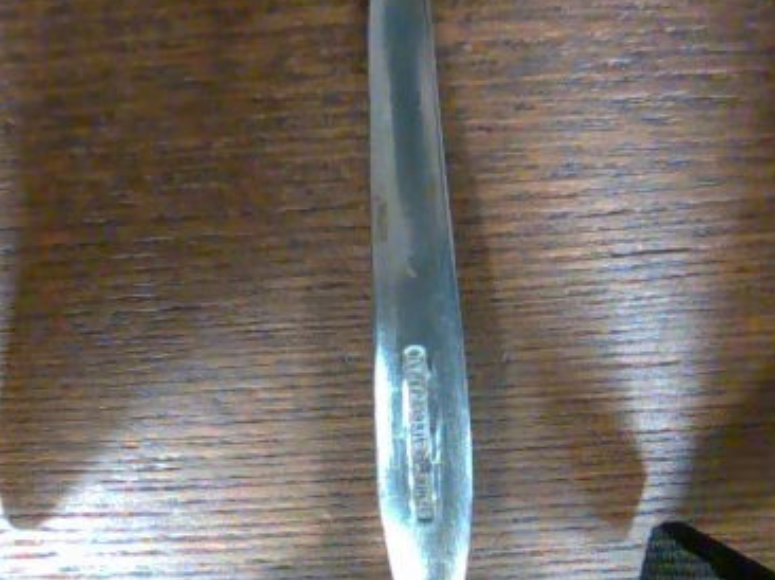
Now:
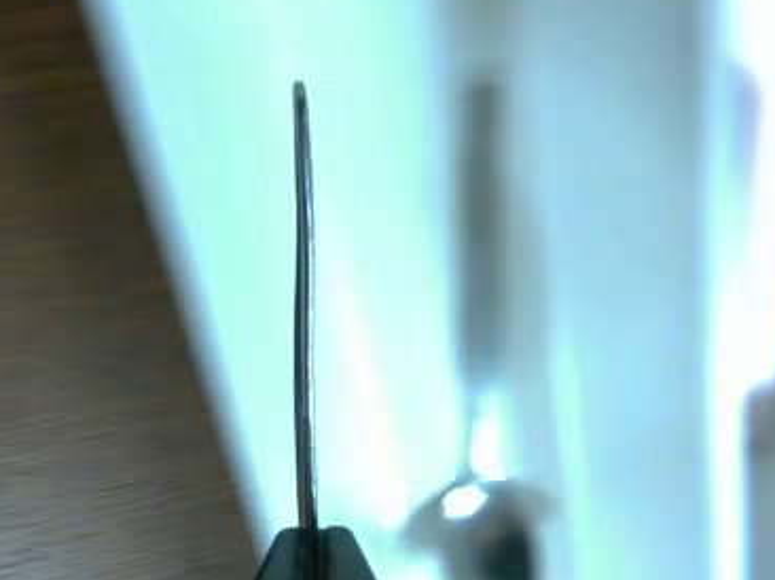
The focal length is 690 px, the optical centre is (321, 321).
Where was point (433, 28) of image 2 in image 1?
out of view
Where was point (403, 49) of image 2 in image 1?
out of view
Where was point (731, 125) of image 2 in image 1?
out of view
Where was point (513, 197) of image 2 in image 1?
out of view
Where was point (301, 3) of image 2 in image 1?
out of view
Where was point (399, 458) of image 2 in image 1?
out of view
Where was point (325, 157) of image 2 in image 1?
out of view
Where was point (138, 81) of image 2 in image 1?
out of view
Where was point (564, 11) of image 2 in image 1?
out of view
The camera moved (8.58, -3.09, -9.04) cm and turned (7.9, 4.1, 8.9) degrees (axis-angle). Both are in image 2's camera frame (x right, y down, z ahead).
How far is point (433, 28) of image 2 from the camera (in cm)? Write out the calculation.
Same point in image 1: out of view, so can't triangulate
Estimated depth ~ 14.8 cm
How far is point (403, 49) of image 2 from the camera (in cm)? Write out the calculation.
Same point in image 1: out of view, so can't triangulate
Estimated depth ~ 14.9 cm
